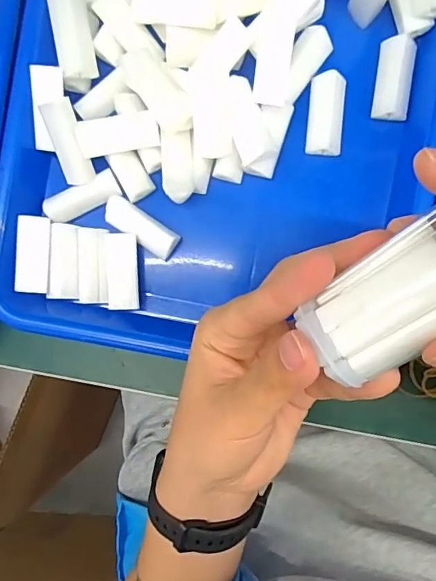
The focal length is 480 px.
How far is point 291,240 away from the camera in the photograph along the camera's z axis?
30.5 centimetres

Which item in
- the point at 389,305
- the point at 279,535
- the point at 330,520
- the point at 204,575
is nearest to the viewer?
the point at 389,305

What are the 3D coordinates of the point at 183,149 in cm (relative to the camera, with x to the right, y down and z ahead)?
(-1.9, -8.1, 28.3)

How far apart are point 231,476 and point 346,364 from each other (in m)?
0.09

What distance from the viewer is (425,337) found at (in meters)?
0.16

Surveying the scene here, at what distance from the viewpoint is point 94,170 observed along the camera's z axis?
302mm

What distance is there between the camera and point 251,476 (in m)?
0.23

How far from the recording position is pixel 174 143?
0.28 meters

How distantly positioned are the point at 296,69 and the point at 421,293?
19.5 cm

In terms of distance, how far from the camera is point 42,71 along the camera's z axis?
283 mm

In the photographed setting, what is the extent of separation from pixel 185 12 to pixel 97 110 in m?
0.07

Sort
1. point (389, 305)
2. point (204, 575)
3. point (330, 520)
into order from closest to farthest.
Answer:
1. point (389, 305)
2. point (204, 575)
3. point (330, 520)

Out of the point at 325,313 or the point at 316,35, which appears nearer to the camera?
the point at 325,313

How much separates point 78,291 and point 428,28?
0.857ft

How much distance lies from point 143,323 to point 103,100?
0.14 m

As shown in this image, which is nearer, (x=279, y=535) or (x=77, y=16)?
(x=77, y=16)

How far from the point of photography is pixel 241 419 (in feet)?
0.63

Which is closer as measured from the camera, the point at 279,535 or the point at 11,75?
the point at 11,75

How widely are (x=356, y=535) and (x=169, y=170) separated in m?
0.26

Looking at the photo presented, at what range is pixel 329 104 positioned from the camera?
29.2 cm

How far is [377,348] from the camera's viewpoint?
16.0cm

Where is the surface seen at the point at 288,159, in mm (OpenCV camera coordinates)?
(43, -80, 298)

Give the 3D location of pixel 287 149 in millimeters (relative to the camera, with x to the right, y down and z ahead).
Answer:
(43, -86, 298)
